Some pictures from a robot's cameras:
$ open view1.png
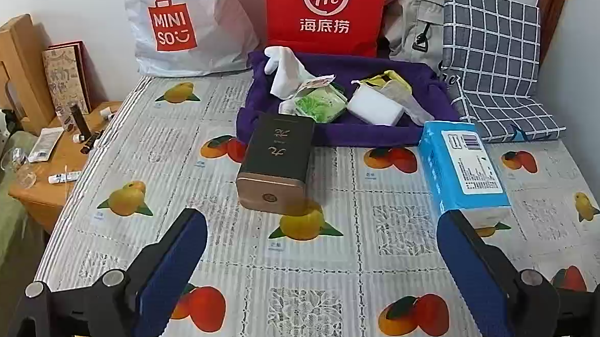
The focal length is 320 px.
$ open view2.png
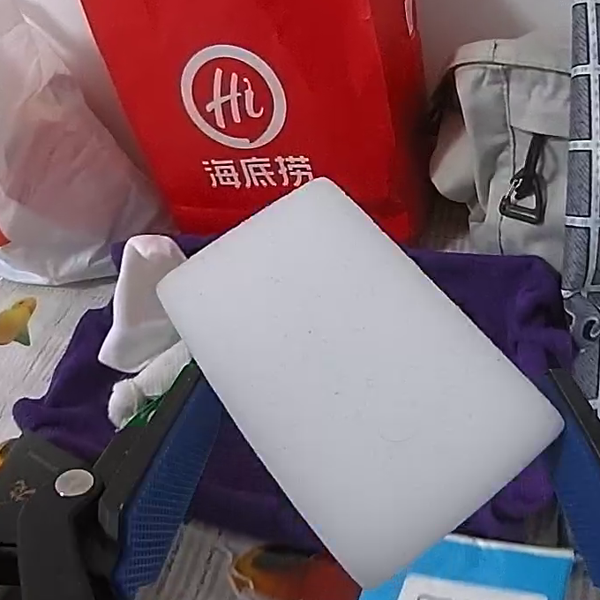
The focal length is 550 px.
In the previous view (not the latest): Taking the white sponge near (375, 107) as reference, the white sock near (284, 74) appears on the left side in the photo.
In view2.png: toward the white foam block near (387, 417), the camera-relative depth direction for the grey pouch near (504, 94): closer
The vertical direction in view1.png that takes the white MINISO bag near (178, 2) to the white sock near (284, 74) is down.
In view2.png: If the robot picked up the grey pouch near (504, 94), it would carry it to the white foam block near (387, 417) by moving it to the left in the frame.
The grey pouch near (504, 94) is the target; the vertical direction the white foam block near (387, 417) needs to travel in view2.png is up.
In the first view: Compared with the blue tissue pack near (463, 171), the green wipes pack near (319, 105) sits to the left in the photo.
